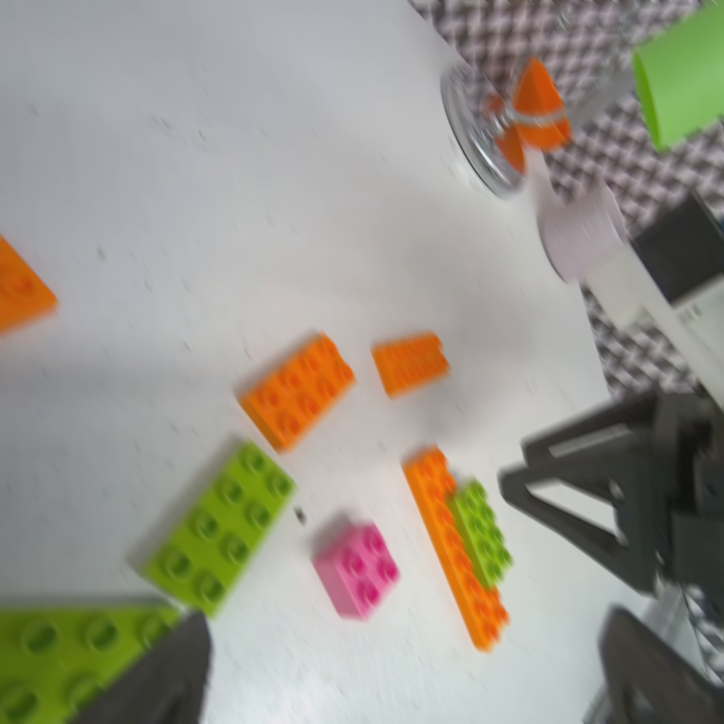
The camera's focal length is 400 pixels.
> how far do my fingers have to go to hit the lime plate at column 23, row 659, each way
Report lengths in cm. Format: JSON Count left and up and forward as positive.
{"left_cm": 10.7, "up_cm": -3.5, "forward_cm": 1.1}
